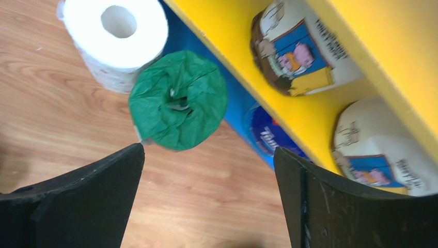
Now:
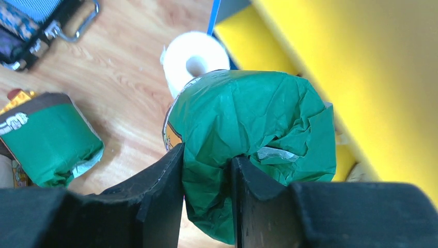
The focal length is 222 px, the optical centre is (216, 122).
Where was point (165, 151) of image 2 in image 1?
[100, 156]
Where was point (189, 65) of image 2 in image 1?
[107, 22]
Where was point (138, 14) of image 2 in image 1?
out of view
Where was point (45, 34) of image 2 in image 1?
out of view
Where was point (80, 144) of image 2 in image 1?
out of view
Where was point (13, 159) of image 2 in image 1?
out of view
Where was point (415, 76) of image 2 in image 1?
out of view
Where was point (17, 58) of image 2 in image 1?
out of view
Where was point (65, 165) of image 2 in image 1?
out of view
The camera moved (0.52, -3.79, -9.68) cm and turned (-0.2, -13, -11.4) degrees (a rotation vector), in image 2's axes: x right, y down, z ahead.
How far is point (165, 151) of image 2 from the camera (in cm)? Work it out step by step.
In image 1: (100, 156)
Lens distortion: small
Without the rotation = (100, 156) rotated by (0.2, 13, 11.4) degrees = (154, 135)
Parallax in y = 135 - 151 = -16 px
Pixels from centre = 135 - 122 = 13 px
Depth = (focal length * move down - pixels from centre * move ahead) / parallax = (222 * (-3.79) - 13 * (-9.68)) / (-16) = (-841.38 - (-125.84)) / (-16) = -715.54 / (-16) = 44.7 cm
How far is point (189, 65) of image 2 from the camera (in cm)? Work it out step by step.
In image 1: (107, 22)
Lens distortion: small
Without the rotation = (107, 22) rotated by (0.2, 13, 11.4) degrees = (184, 15)
Parallax in y = 15 - 65 = -50 px
Pixels from centre = 15 - 122 = -107 px
Depth = (focal length * move down - pixels from centre * move ahead) / parallax = (222 * (-3.79) - (-107) * (-9.68)) / (-50) = (-841.38 - 1035.76) / (-50) = -1877.14 / (-50) = 37.5 cm
